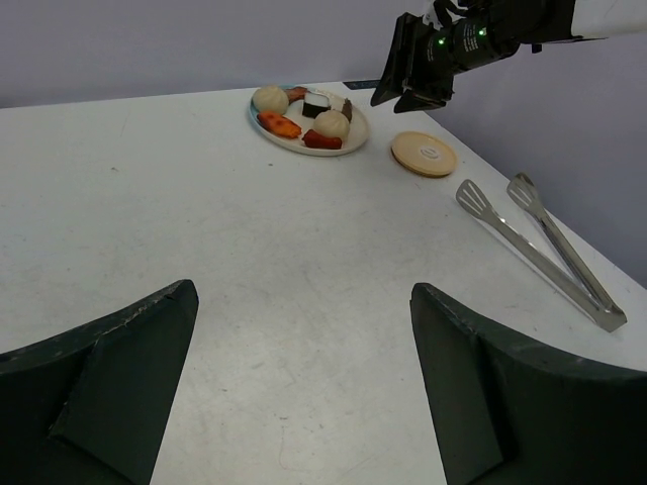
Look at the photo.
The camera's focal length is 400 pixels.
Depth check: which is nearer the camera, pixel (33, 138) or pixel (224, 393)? pixel (224, 393)
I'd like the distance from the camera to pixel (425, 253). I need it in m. 0.519
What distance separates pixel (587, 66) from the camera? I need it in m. 0.590
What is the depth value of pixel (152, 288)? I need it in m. 0.400
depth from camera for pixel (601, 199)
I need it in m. 0.622
